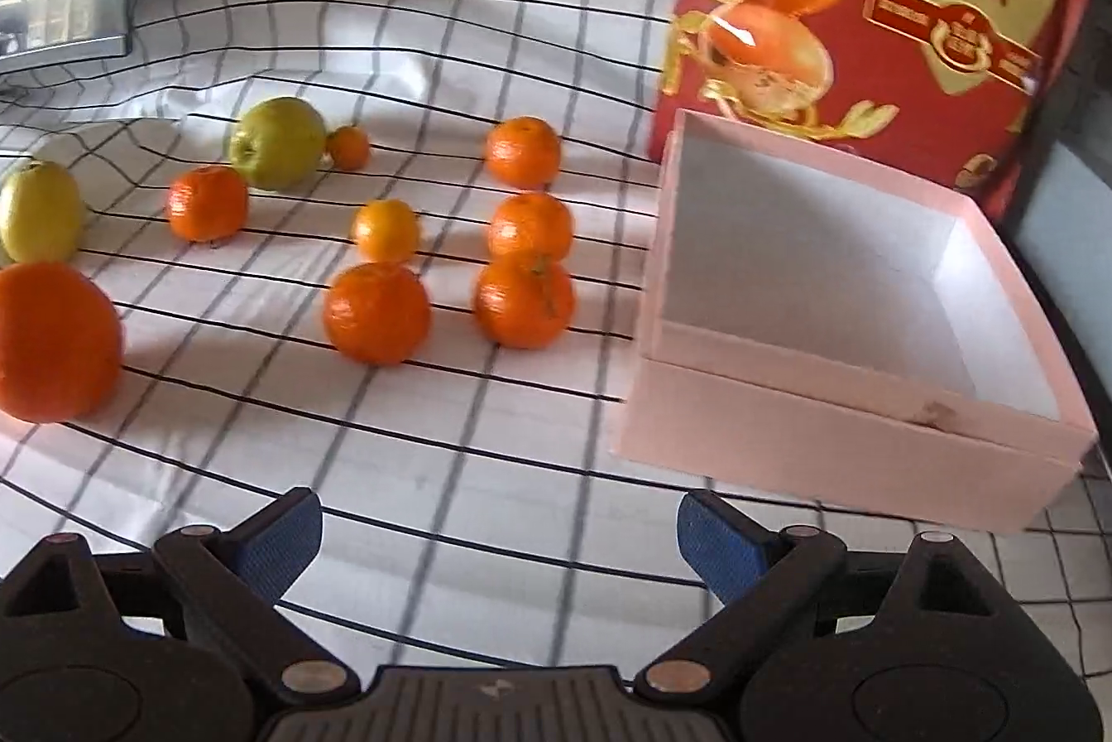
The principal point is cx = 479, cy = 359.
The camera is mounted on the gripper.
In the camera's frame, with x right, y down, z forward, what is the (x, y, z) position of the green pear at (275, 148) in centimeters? -12.8, -11.6, 33.0
